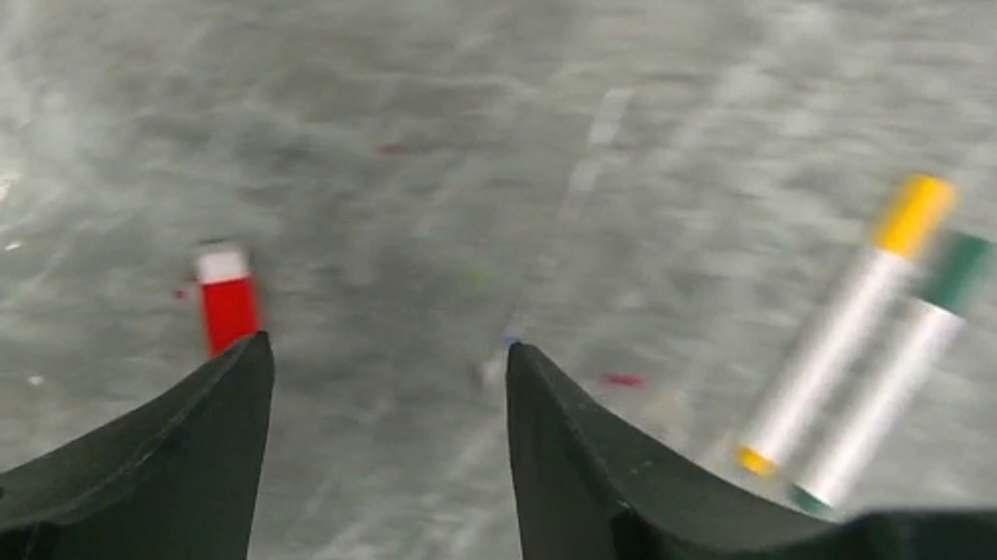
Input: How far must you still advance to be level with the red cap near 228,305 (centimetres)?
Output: 3.6 centimetres
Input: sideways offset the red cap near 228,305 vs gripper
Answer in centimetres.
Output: left 4.3 centimetres
